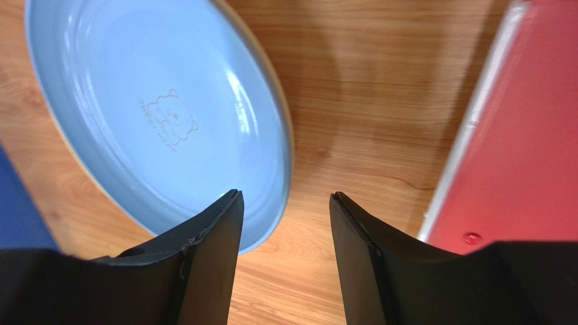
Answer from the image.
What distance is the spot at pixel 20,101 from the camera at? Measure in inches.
11.0
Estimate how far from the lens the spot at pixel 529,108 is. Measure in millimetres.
122
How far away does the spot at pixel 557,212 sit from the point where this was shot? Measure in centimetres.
13.7
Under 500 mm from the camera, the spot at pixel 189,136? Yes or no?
yes
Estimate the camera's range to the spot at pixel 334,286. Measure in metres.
0.242
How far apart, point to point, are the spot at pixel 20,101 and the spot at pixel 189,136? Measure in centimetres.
20.7
